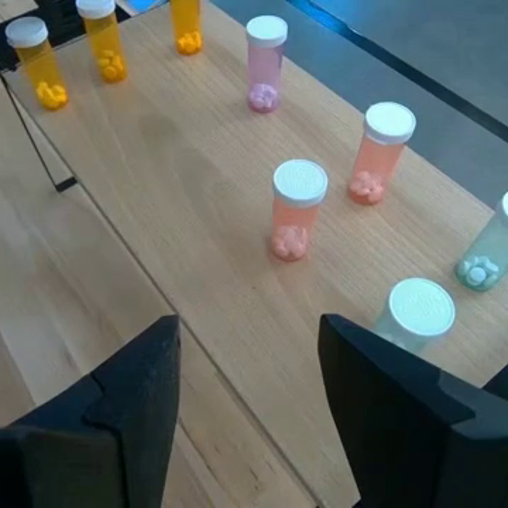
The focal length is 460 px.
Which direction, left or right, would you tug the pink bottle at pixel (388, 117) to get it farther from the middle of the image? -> right
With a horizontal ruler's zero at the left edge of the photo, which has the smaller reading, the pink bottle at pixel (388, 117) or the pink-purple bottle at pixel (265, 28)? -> the pink-purple bottle
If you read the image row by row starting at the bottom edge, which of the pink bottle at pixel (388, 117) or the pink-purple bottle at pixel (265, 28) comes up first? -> the pink bottle
